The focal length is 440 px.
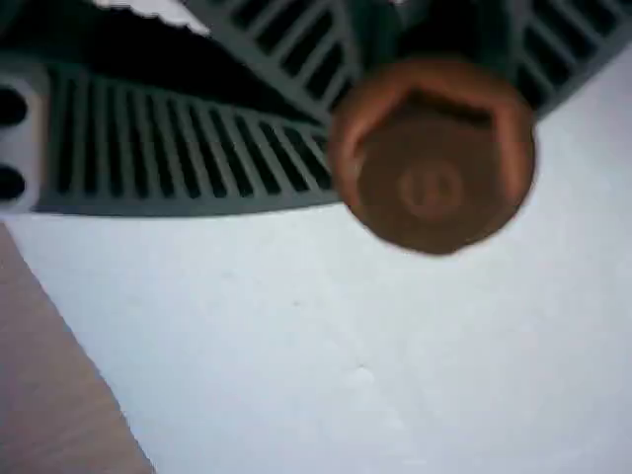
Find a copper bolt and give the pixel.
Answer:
(434, 168)

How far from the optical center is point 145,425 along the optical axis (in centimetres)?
21.9

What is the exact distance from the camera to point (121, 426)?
0.714 ft
